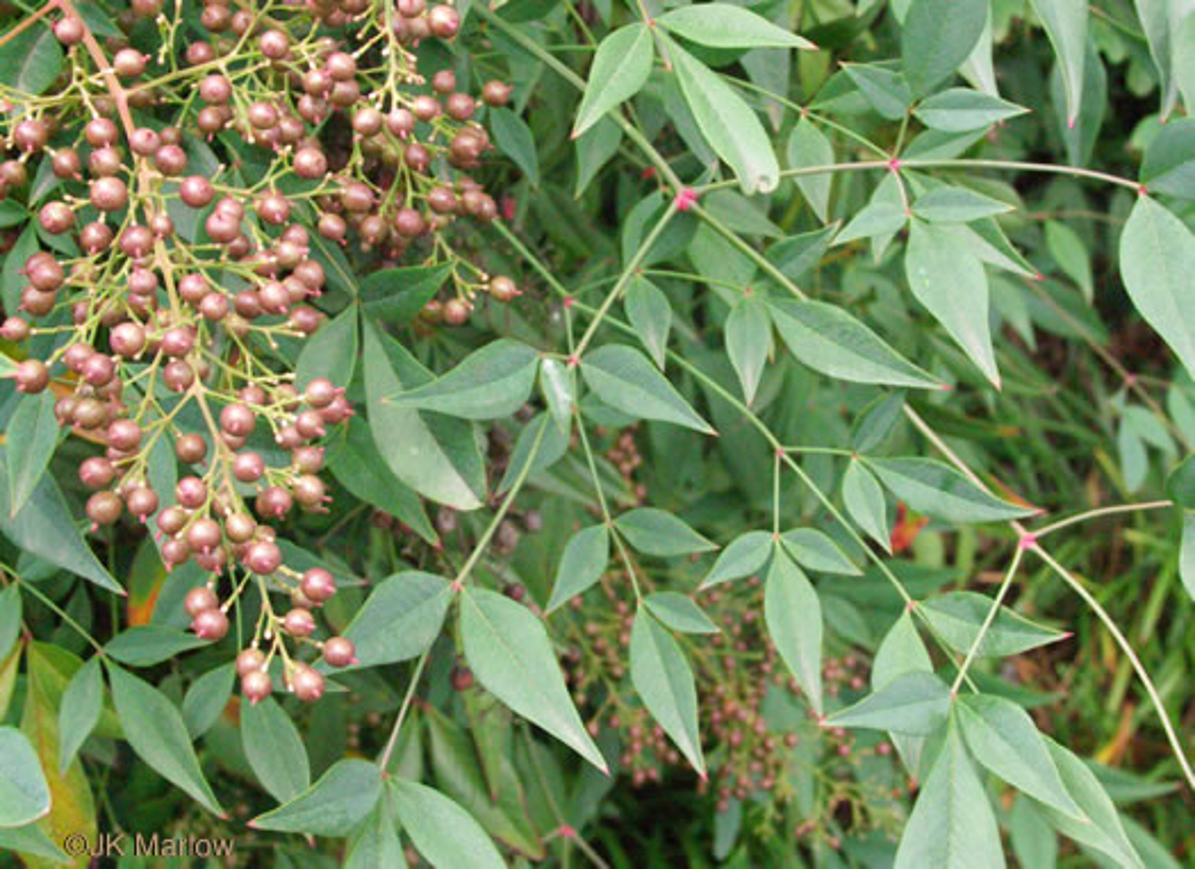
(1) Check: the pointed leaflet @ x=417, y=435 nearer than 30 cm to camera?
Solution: No
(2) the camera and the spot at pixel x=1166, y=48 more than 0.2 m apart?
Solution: Yes
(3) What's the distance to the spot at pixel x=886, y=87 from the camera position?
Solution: The depth is 39.6 cm.
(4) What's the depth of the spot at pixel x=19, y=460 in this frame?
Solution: Approximately 36.3 cm.
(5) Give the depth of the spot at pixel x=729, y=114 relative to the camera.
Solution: Roughly 36.3 cm from the viewpoint.
